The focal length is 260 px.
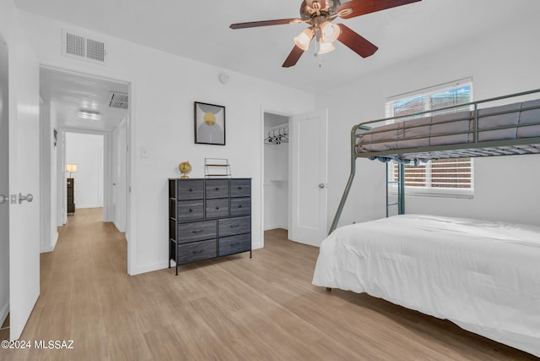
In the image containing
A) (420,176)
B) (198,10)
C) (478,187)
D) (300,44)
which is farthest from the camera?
(420,176)

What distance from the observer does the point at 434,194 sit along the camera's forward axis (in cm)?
316

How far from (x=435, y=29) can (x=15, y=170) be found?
144 inches

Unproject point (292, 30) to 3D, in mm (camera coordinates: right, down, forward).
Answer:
(225, -1504, 2629)

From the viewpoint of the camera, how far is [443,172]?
3.11 meters

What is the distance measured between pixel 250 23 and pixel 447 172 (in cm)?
275

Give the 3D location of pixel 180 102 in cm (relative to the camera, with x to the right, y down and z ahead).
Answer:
(-109, -94, 316)

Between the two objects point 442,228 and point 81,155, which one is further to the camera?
point 81,155

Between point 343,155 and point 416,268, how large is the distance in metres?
2.48

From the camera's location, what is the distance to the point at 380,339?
1.69 meters

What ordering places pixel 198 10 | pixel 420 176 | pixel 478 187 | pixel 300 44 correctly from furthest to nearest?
pixel 420 176
pixel 478 187
pixel 198 10
pixel 300 44

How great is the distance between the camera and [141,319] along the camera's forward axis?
193 cm

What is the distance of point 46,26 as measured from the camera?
93.8 inches

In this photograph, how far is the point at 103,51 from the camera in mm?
2660

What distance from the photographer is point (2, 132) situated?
196 centimetres

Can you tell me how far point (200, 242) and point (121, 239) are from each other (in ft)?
7.25

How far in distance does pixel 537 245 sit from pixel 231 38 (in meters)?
2.99

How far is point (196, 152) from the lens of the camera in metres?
3.29

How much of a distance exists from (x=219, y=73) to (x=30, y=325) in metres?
3.09

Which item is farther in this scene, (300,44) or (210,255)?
(210,255)

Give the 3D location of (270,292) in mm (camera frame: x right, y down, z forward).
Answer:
(4, 1016, 2365)

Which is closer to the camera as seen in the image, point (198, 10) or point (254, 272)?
point (198, 10)

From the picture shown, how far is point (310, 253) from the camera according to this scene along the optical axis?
364cm
